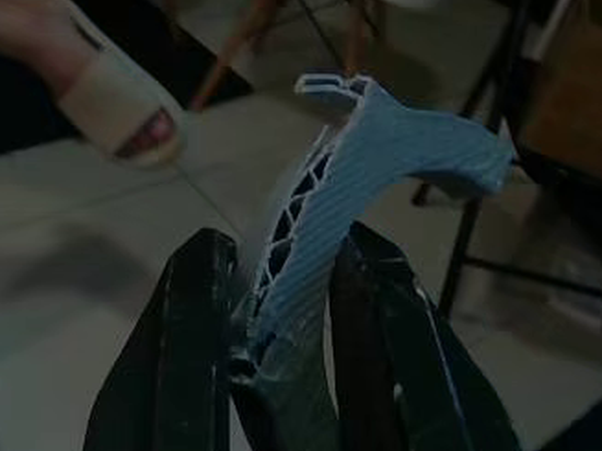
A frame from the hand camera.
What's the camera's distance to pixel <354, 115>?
97 millimeters
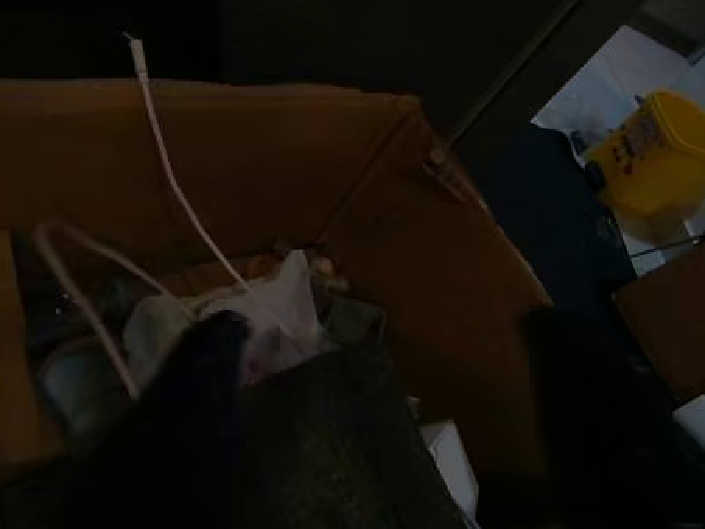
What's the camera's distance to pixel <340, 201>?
534 millimeters
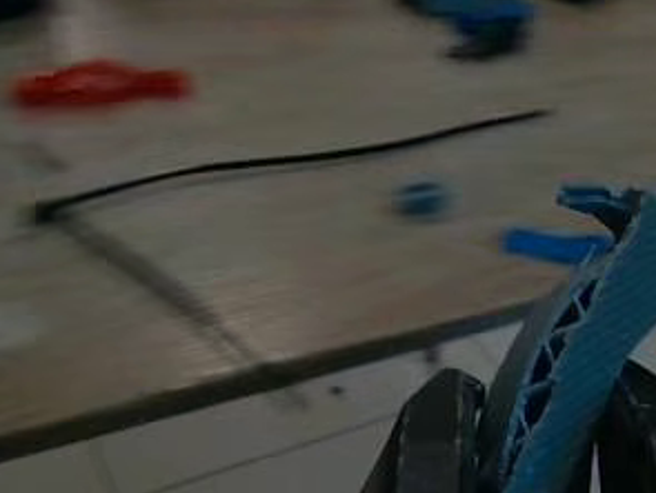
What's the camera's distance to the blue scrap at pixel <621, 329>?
92 millimeters
